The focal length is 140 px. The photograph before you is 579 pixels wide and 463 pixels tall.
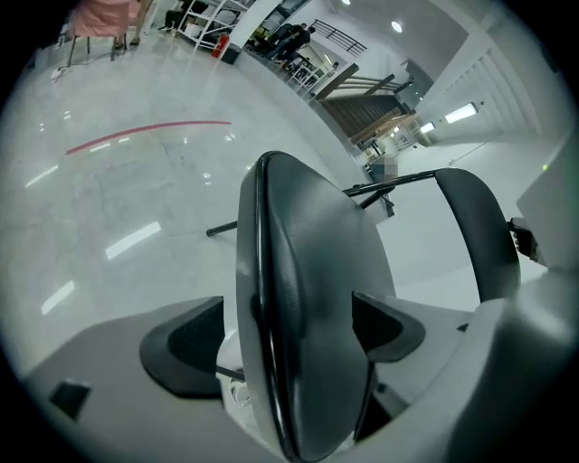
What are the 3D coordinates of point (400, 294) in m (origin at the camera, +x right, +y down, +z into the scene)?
(0.680, 0.410, 0.673)

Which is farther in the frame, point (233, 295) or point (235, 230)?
point (235, 230)

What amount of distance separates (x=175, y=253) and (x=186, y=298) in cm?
14.4

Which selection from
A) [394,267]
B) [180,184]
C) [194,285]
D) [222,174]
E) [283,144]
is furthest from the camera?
[283,144]

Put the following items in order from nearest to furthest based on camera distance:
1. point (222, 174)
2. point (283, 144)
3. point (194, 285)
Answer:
point (194, 285), point (222, 174), point (283, 144)

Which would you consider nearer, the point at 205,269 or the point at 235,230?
the point at 205,269

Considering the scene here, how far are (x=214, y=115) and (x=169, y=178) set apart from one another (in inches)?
24.15

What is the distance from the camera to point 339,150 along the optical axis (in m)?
1.390

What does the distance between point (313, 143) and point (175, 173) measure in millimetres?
1529

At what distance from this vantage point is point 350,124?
2.703 m

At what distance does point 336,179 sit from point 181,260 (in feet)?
5.420

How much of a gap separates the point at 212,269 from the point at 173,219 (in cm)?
21.9

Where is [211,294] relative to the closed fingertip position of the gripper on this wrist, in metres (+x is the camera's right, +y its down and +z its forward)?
(-0.264, 0.157, 0.268)

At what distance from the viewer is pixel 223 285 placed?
0.415m

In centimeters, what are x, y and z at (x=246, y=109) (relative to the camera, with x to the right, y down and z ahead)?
(-38.6, -102.9, 92.9)

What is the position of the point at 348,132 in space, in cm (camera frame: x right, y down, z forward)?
(133.6, -224.8, 266.5)

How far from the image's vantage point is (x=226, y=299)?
402mm

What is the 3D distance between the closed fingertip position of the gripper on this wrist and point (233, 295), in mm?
412

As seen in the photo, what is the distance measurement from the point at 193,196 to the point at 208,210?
8.1 cm

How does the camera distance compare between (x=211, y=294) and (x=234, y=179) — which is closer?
(x=211, y=294)

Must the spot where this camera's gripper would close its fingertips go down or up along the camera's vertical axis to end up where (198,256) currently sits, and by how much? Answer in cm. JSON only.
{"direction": "down", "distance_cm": 3.8}

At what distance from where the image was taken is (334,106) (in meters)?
2.669

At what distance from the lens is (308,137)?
1.494 meters

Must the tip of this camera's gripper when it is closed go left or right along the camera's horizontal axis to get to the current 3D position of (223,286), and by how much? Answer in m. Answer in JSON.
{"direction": "left", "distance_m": 0.237}

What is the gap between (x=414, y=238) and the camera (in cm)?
88.3

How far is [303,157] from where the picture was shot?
1193 millimetres

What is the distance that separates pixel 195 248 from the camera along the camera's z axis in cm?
40.0
